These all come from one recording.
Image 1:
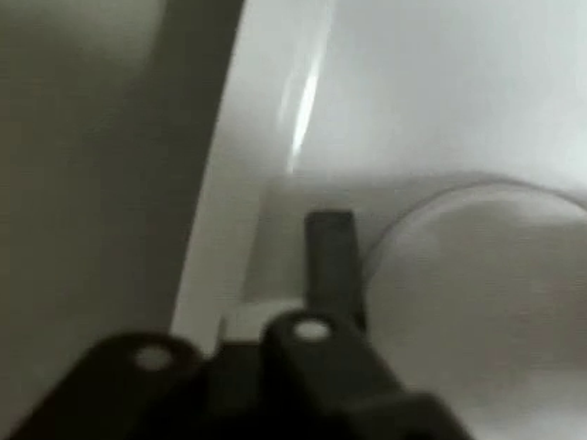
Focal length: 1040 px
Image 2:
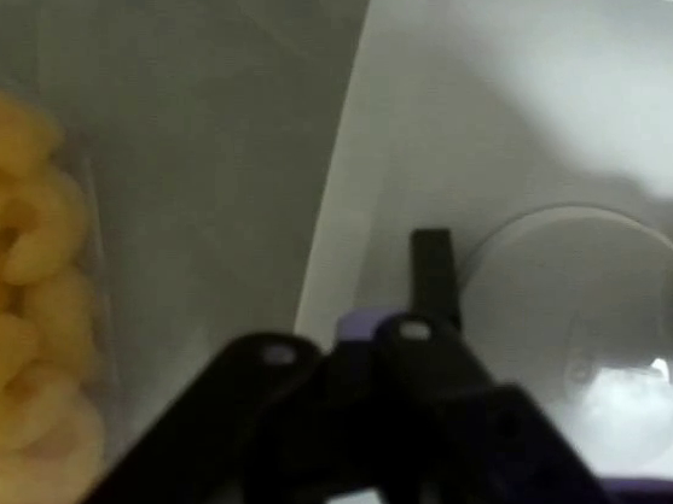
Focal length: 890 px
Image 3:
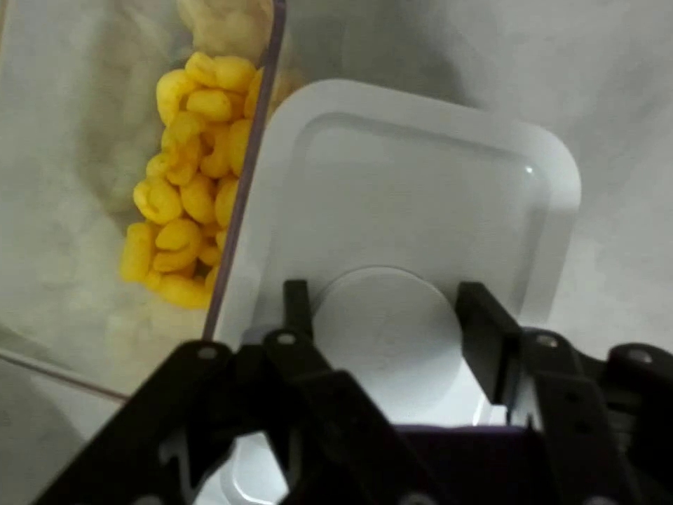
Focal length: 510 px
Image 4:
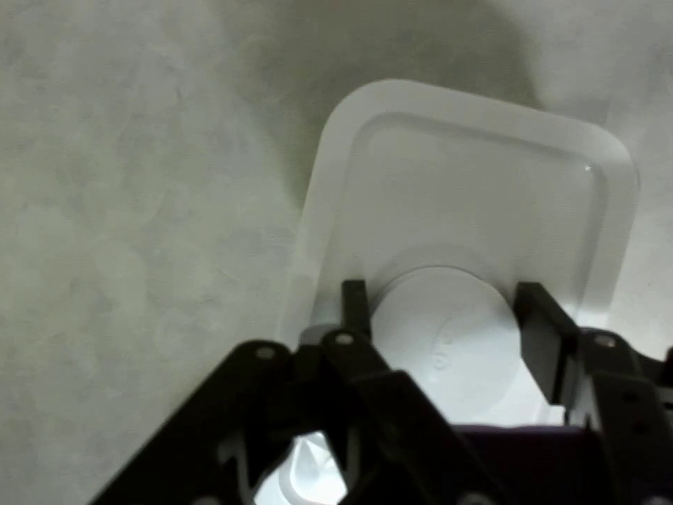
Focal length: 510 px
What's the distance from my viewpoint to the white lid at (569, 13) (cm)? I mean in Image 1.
17.3 centimeters
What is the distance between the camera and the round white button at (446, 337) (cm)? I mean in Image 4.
16.6 centimeters
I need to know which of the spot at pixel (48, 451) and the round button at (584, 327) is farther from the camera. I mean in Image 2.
the spot at pixel (48, 451)
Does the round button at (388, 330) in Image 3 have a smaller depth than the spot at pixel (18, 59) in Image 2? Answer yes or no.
yes
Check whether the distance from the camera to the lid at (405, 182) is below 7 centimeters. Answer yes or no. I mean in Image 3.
no
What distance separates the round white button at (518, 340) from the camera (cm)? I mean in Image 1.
17.2 centimeters
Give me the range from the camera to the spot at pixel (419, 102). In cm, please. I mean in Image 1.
17.7 centimeters
